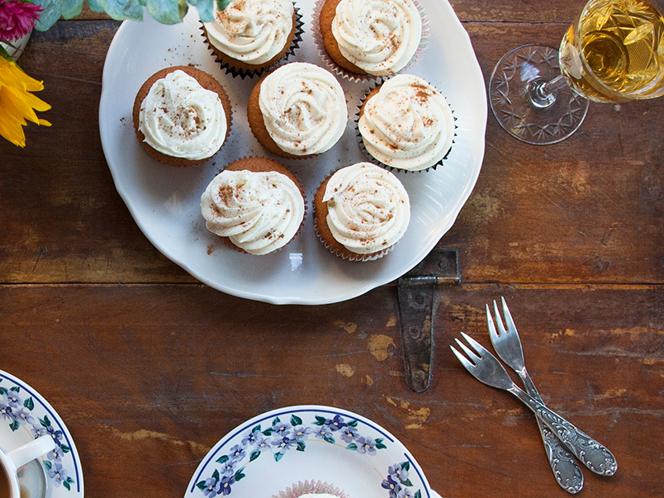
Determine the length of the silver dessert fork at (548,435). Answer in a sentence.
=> The longest measurement of the silver dessert fork at (548,435) is around 14.9 centimetres.
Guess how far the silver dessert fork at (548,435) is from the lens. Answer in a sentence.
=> In camera coordinates, the silver dessert fork at (548,435) has a depth of 72.2 centimetres.
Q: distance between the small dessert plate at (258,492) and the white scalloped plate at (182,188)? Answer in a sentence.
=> The straight-line distance between the small dessert plate at (258,492) and the white scalloped plate at (182,188) is 22.2 centimetres.
